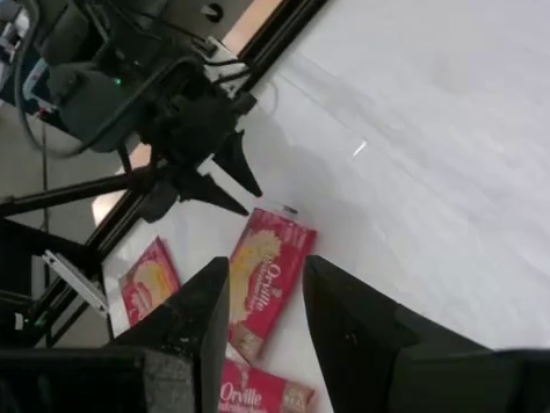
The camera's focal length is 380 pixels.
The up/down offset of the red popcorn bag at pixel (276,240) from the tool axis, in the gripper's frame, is 0.133 m down.
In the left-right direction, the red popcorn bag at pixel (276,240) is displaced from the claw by 0.045 m right.
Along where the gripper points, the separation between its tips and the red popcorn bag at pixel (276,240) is 0.294 m.
